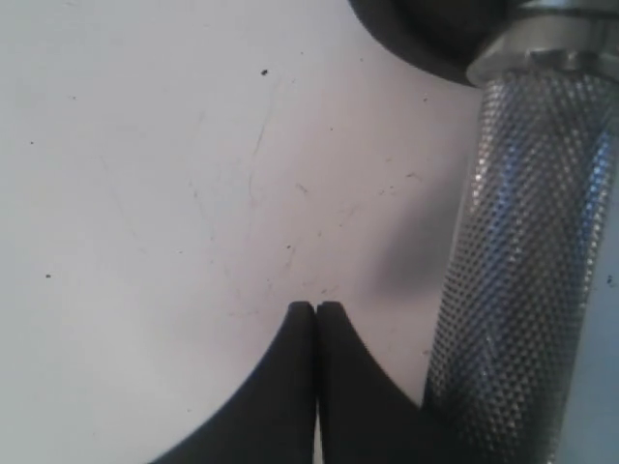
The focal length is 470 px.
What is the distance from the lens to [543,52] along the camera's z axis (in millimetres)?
86

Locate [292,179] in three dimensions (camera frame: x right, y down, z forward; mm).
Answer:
(-5, -9, 140)

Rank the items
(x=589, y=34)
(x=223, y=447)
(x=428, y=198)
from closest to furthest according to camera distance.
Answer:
1. (x=223, y=447)
2. (x=589, y=34)
3. (x=428, y=198)

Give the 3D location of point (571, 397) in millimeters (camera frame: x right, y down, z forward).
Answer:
(77, 55, 141)

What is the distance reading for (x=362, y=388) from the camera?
0.256 feet

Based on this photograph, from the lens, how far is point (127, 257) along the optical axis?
144 mm

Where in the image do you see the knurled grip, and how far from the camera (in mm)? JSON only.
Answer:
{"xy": [513, 271], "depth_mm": 86}

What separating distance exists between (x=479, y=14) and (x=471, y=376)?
7.1cm

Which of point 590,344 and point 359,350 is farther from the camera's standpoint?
point 590,344

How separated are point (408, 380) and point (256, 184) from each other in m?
0.071

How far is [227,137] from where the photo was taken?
0.142 metres

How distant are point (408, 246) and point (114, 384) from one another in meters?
0.097

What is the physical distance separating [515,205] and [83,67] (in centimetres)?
12.9

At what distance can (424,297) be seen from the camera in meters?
0.137

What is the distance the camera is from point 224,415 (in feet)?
0.232

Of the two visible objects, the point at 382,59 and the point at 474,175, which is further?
the point at 382,59

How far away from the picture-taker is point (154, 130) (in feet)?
0.472

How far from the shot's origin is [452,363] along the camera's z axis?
0.091 meters
